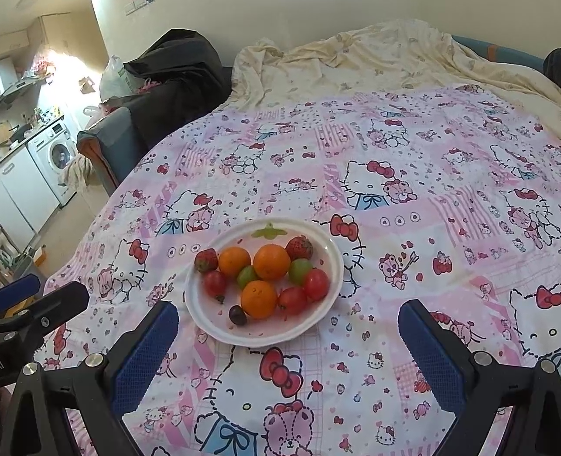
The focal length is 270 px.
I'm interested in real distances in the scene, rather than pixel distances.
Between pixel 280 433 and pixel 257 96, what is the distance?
1200 mm

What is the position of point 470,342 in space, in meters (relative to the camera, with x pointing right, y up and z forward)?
(0.181, -0.110, 0.193)

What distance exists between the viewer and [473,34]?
31.88 inches

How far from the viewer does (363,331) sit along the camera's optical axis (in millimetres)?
252

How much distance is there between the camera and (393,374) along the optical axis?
0.206 metres

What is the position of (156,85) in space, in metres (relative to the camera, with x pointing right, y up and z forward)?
(-0.494, 0.560, 0.876)

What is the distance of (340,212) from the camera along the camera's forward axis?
0.373 meters

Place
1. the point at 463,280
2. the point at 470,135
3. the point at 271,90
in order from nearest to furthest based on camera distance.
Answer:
1. the point at 463,280
2. the point at 470,135
3. the point at 271,90

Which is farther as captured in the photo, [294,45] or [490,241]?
[294,45]

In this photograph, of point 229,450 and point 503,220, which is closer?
point 229,450

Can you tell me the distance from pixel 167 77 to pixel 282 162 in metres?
0.912

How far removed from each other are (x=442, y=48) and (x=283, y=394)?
1.495m

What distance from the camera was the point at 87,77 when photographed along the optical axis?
2.187m

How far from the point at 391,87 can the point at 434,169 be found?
2.116 feet

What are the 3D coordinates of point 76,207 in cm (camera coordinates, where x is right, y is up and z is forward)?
(-188.4, 18.4, 196.1)

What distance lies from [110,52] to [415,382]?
208.6 centimetres

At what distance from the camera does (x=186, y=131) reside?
660 millimetres

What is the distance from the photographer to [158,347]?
0.092 meters

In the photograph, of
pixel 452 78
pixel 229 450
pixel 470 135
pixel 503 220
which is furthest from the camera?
pixel 452 78

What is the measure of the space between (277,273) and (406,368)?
0.178 metres

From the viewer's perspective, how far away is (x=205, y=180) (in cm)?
53.9

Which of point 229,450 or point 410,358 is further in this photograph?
point 410,358

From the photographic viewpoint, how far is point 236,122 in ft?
2.576
